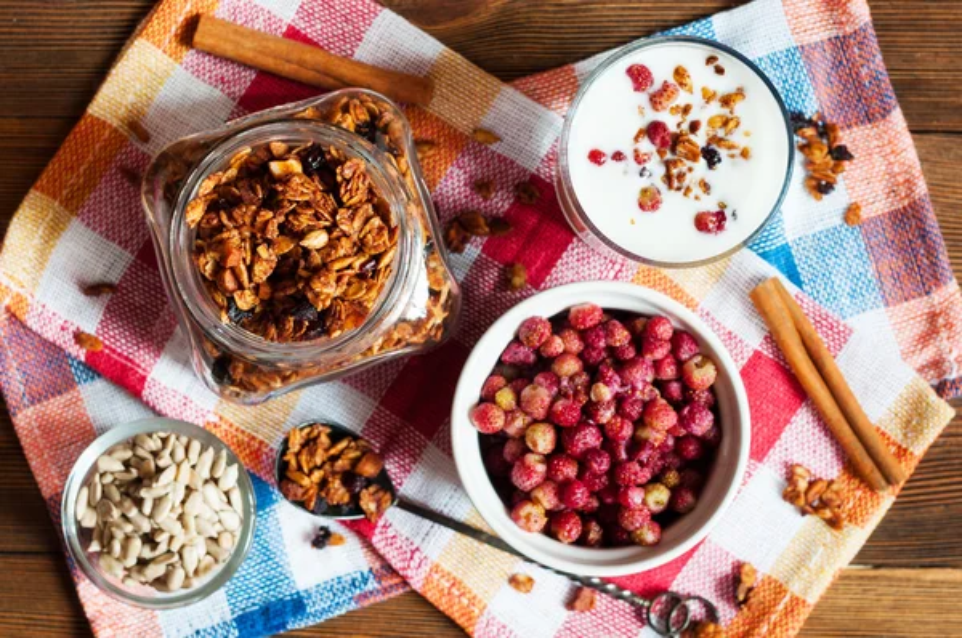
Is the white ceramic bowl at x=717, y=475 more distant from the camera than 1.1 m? no
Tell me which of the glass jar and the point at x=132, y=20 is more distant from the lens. point at x=132, y=20
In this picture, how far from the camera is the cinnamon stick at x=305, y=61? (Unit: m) 0.486
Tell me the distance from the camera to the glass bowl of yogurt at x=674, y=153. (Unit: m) 0.468
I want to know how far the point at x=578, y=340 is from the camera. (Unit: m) 0.459
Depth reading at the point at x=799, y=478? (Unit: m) 0.494
